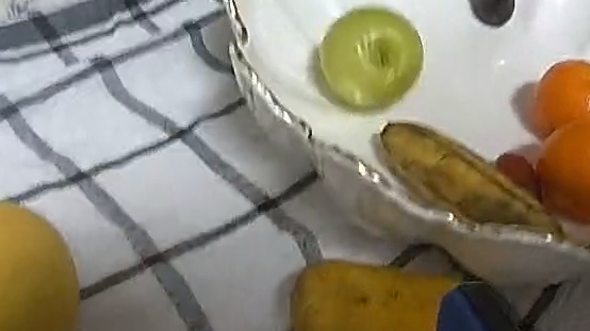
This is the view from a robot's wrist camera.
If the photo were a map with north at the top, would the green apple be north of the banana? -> yes
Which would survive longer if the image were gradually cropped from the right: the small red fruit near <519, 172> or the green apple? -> the green apple
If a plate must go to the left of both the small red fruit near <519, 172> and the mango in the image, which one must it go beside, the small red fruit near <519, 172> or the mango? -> the mango
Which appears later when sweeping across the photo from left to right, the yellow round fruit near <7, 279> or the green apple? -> the green apple
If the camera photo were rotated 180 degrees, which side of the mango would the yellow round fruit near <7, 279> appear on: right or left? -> right
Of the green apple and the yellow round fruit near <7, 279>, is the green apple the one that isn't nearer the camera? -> yes
